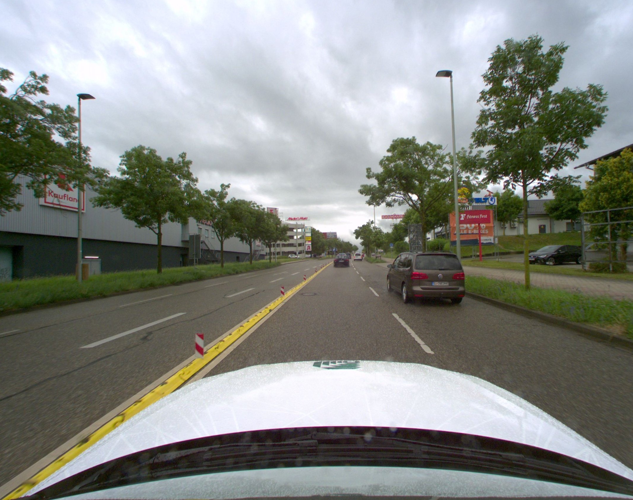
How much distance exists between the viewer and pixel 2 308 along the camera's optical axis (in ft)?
32.4

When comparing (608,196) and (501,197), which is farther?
(501,197)

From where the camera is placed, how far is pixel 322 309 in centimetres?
792

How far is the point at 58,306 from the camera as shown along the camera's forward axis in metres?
11.5

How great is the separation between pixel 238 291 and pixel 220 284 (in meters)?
4.41

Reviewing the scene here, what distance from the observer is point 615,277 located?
11225mm

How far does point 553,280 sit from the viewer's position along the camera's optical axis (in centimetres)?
1172

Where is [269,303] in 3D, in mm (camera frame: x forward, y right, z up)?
(9173, -1458, -1680)

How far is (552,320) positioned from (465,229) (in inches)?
1090

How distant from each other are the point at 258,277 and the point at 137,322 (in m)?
15.0

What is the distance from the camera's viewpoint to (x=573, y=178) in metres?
8.05

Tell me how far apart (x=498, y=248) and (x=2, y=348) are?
4591 centimetres

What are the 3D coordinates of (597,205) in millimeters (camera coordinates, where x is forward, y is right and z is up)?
(13577, 14114, 2196)

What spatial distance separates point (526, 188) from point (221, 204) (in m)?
26.6

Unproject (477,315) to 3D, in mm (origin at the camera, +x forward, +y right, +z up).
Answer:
(6728, 3916, -1586)

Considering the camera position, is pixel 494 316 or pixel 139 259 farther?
pixel 139 259

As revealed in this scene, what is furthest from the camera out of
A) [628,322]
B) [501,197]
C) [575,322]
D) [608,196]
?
[501,197]

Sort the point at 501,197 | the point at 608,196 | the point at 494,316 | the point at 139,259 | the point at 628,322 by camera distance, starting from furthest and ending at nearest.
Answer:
1. the point at 501,197
2. the point at 139,259
3. the point at 608,196
4. the point at 494,316
5. the point at 628,322

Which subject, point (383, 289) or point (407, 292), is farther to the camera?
point (383, 289)

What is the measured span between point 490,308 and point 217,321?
23.8 feet

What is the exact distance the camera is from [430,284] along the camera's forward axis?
754 centimetres

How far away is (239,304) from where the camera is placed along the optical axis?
30.6ft

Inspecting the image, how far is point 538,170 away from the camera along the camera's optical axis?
330 inches
